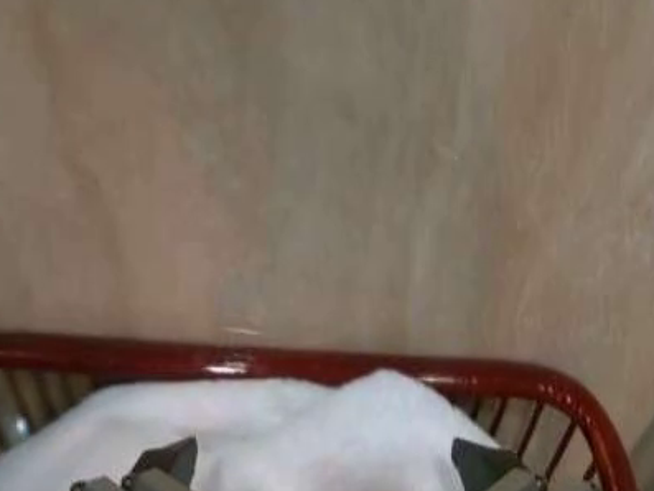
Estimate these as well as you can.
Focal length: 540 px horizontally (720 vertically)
What distance separates the spot at (99, 259) from the camera?
Answer:
11.5 inches
Estimate the true distance between the spot at (22, 144) and the spot at (238, 417).
Answer:
6.0 inches
Please give distance of the spot at (99, 259) from the spot at (597, 213).
Answer:
10.5 inches
If you stretched a string from the spot at (615, 363) straight to the spot at (45, 60), how long would it be?
Answer:
13.4 inches
What is the depth value of the spot at (615, 363)?
Answer:
13.3 inches
Distance of the spot at (22, 144) from the lens?
Answer:
10.0 inches
The spot at (597, 213) vs the spot at (45, 60): is the first one nearer the camera? (Y/N)
Answer:
N
Is the spot at (238, 417) nearer than 5 inches to the camera or not? (Y/N)
Answer:
N
